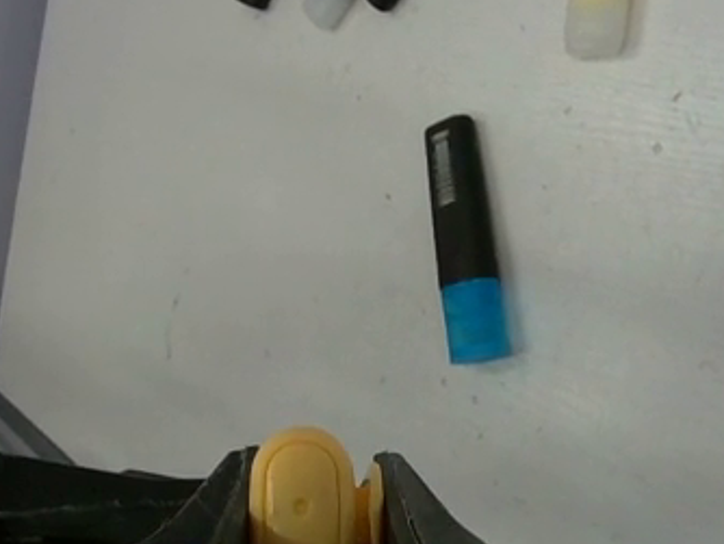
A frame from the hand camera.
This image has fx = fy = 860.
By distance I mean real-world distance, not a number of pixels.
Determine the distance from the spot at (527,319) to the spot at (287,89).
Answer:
approximately 197mm
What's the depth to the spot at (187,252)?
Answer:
approximately 524mm
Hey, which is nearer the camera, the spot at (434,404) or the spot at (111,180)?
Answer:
the spot at (434,404)
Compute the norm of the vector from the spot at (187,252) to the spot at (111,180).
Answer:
approximately 110mm
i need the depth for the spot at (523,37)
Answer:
approximately 359mm
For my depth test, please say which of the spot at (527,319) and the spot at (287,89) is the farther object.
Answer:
the spot at (287,89)
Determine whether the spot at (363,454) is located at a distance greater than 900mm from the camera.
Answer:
no
